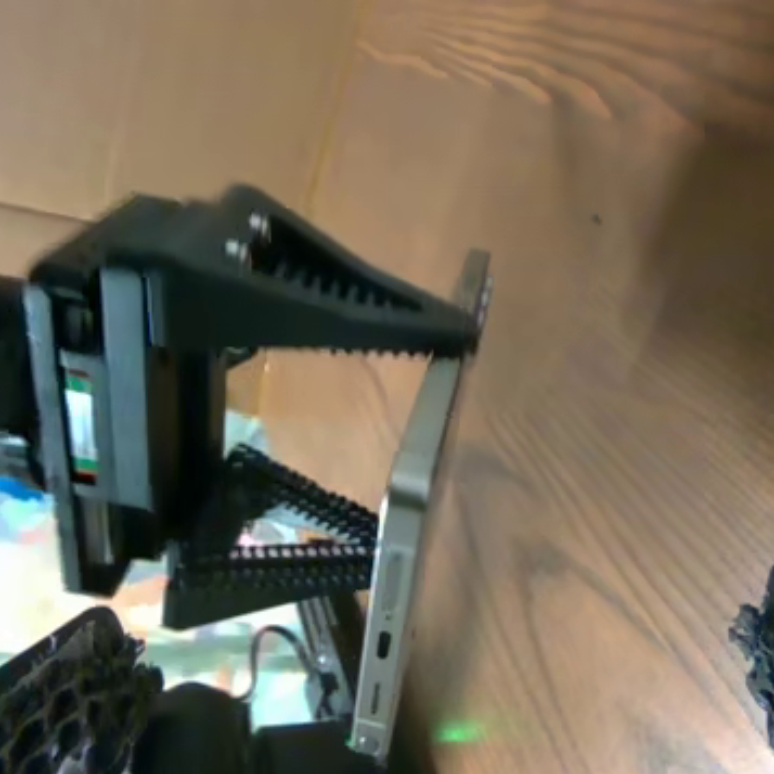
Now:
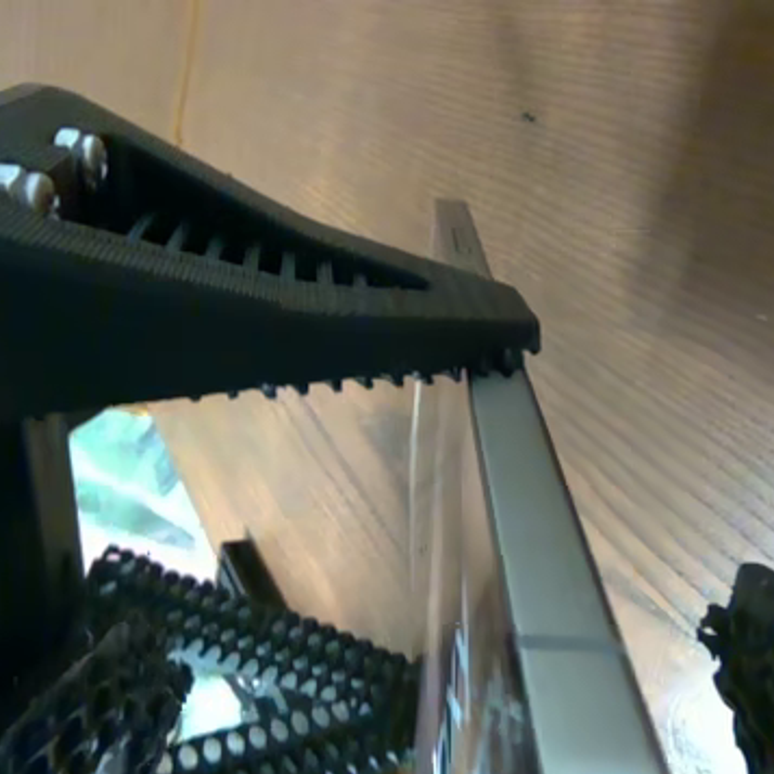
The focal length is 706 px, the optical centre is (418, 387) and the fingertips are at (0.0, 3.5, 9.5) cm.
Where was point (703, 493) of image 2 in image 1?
[688, 537]
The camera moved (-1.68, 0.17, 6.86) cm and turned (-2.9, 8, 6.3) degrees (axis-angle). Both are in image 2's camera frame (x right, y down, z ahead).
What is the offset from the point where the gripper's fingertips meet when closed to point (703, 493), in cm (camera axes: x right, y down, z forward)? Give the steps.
In image 1: (688, 537)
Lens distortion: small
Corrected for the turn = (688, 537) rotated by (2.9, -8, -6.3) degrees = (590, 471)
Shift in x = 590 - 703 = -113 px
Pixels from centre = 590 - 418 = 172 px
Depth = (focal length · move right - pixels from centre · move ahead) / shift = (706 · (-1.68) - 172 · 6.86) / (-113) = (-1186.08 - 1179.92) / (-113) = -2366 / (-113) = 20.9 cm
Right of the camera = (x - centre x) · depth / focal length = (703 - 418) · 20.9 / 706 = 8.4 cm
Down from the camera = (y - centre y) · depth / focal length = (493 - 387) · 20.9 / 706 = 3.1 cm
From the fingertips = (right, down, depth) - fingertips = (8.4, 3.1, 20.9) - (0.0, 3.5, 9.5) = (8.4, -0.4, 11.4) cm
Would closing now pinch that exact spot? no
